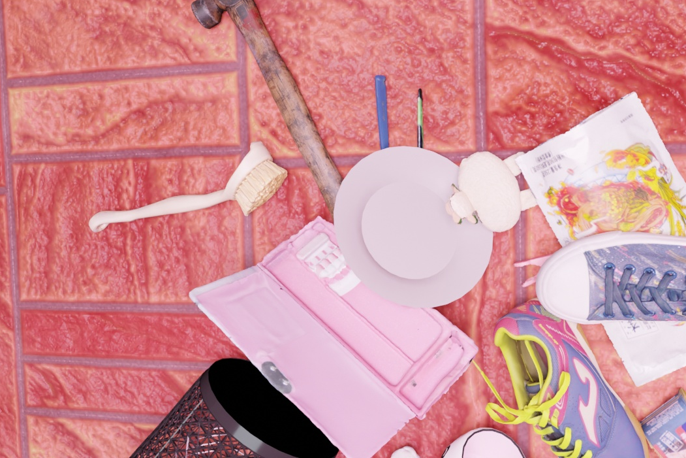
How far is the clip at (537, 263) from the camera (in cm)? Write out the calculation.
Edge pixels: (514, 263), (553, 254)
Physical size parallel to the image plane ~ 4.2 cm
Size in the image = sqrt((553 - 514)**2 + (263 - 254)**2) = 40 px
Focal length ~ 600 px
Distance from the camera = focal length * physical size / size in the image = 600 * 4.2 / 40 = 63.0 cm
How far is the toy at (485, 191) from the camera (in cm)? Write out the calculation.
Edge pixels: (446, 204), (536, 204)
Physical size parallel to the image plane ~ 9.4 cm
Size in the image = 536 - 446 = 90 px
Distance from the camera = focal length * physical size / size in the image = 600 * 9.4 / 90 = 62.7 cm
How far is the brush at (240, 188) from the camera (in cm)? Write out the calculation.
Edge pixels: (93, 231), (269, 151)
Physical size parallel to the image plane ~ 22.8 cm
Size in the image = sqrt((269 - 93)**2 + (231 - 151)**2) = 193 px
Distance from the camera = focal length * physical size / size in the image = 600 * 22.8 / 193 = 70.9 cm
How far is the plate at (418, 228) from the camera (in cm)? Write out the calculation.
Edge pixels: (335, 232), (493, 233)
Physical size parallel to the image plane ~ 16.4 cm
Size in the image = sqrt((493 - 335)**2 + (233 - 232)**2) = 158 px
Distance from the camera = focal length * physical size / size in the image = 600 * 16.4 / 158 = 62.3 cm
